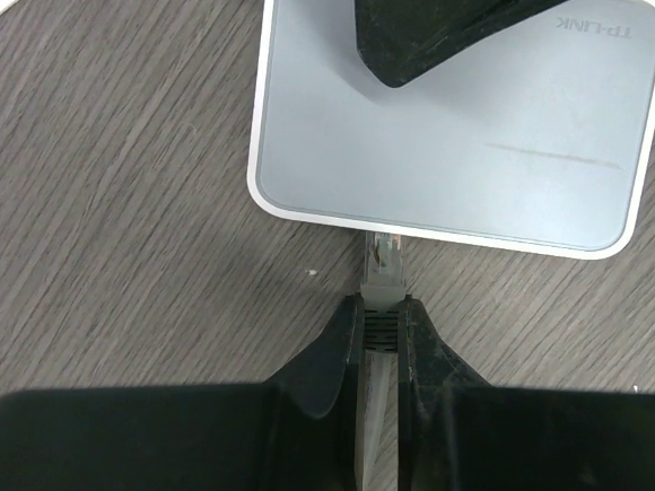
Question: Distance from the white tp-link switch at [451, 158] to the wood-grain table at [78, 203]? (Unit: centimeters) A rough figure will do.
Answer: 11

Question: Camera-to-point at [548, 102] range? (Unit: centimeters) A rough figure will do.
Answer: 12

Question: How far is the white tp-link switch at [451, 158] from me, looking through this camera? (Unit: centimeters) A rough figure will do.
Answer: 13

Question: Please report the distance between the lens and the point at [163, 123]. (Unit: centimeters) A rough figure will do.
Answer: 15

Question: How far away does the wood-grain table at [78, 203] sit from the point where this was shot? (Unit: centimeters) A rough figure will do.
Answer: 16

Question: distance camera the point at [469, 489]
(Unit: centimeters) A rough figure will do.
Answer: 3

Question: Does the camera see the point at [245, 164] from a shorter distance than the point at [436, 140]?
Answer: no

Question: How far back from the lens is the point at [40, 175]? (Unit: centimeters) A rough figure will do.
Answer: 16

